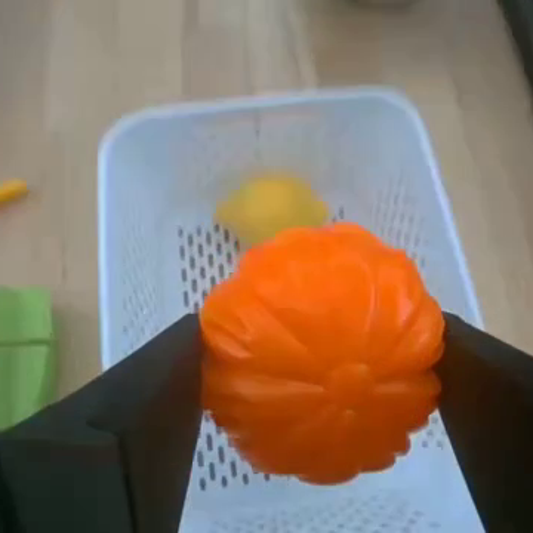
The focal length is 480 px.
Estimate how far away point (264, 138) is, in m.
0.251
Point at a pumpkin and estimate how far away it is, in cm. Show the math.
Location: (324, 323)
Edges: (318, 229), (328, 483)
Size in pixels = sqrt((328 - 318)^2 + (483 - 229)^2) = 254 px
Actual size: about 5.1 cm
Depth = focal length * actual size / size in pixels = 480 * 5.1 / 254 = 9.6 cm
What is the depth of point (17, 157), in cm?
31.5
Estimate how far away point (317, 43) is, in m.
0.351
